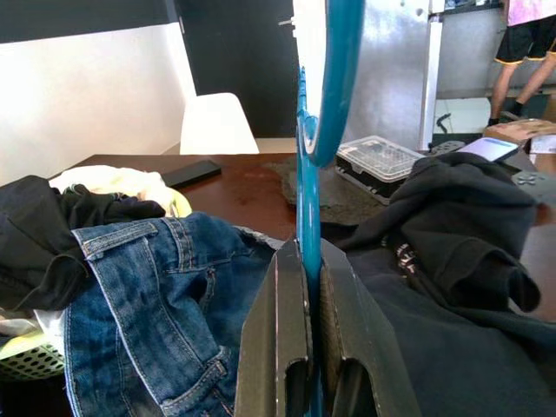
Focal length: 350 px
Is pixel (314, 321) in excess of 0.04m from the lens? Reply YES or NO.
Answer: YES
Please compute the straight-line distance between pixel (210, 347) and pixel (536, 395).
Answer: Approximately 0.231m.
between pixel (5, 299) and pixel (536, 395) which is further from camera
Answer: The farther one is pixel (5, 299).
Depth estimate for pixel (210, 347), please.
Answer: About 0.297m.
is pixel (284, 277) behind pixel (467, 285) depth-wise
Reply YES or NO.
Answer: NO
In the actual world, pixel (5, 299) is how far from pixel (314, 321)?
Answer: It's about 0.292m.
